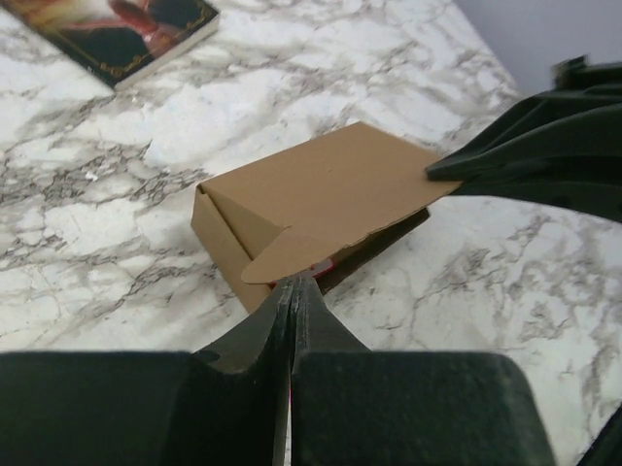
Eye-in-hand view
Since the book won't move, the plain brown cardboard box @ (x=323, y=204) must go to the left in the image to meet it.
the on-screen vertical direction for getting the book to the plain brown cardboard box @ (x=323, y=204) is down
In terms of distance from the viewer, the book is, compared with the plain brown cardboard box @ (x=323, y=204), farther.
